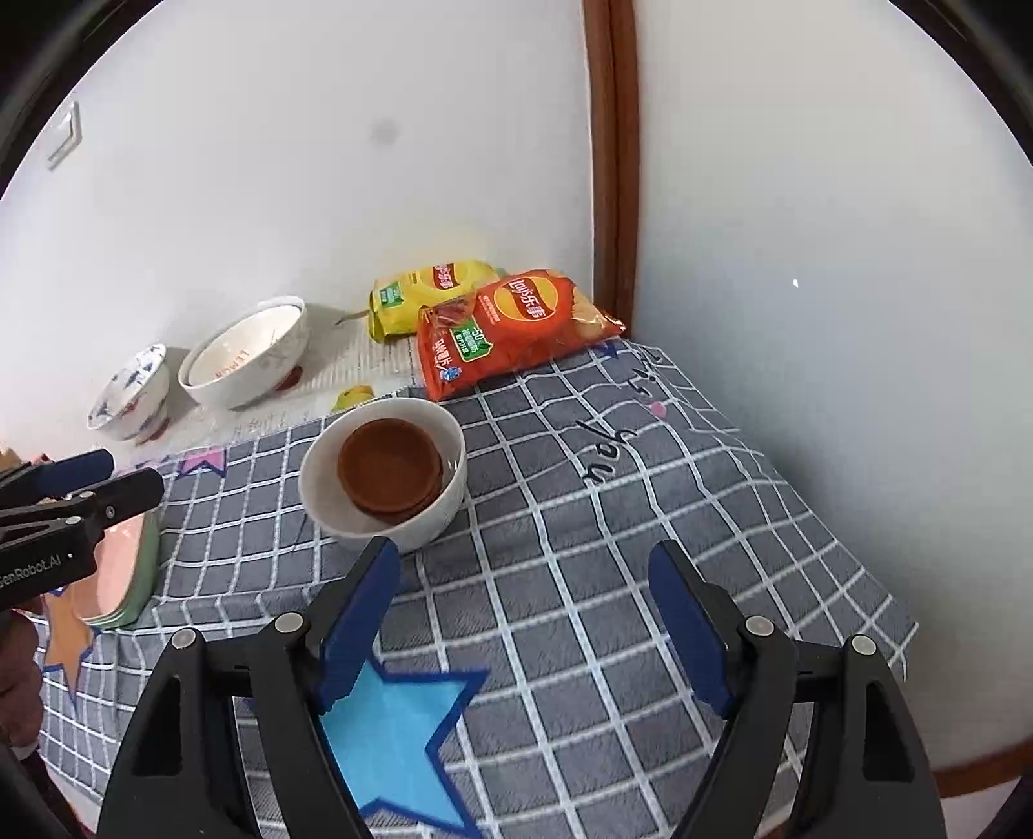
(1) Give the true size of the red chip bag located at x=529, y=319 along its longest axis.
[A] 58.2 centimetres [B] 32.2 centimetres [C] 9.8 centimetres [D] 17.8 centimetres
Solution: D
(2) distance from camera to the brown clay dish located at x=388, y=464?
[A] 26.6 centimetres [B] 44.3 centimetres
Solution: A
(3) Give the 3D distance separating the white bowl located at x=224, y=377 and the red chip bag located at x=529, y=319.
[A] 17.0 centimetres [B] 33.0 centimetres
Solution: B
